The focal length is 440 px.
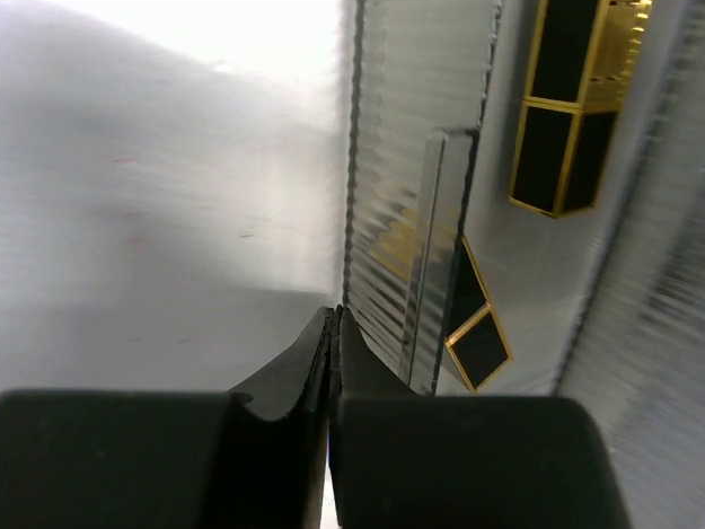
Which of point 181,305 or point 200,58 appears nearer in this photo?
point 200,58

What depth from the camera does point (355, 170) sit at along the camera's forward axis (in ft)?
0.452

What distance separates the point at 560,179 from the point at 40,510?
168 millimetres

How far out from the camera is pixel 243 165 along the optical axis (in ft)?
0.406

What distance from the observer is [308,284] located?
0.152m

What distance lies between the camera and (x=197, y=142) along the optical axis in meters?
0.116

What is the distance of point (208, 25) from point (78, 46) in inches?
1.13

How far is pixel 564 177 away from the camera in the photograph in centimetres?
15.8

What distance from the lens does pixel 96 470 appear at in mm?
30

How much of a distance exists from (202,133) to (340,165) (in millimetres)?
43

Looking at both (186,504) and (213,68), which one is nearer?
(186,504)

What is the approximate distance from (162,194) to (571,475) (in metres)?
0.113

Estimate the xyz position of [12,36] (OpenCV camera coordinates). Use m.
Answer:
(-0.069, -0.046, 0.090)

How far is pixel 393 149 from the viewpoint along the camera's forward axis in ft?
0.399

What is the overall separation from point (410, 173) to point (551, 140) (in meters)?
0.071

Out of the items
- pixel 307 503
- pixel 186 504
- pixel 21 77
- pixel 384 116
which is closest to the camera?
pixel 186 504

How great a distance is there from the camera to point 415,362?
13.3 centimetres

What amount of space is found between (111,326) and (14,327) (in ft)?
0.072

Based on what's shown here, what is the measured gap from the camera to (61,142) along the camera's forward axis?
10.1cm

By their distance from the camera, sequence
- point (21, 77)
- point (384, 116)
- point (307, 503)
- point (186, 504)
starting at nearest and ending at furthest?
point (186, 504)
point (307, 503)
point (21, 77)
point (384, 116)

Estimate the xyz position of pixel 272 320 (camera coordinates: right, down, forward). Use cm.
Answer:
(-2.7, 1.9, 15.0)

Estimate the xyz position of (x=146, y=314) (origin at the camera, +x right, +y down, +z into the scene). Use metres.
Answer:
(-0.060, 0.014, 0.128)

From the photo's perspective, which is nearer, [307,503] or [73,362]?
[307,503]
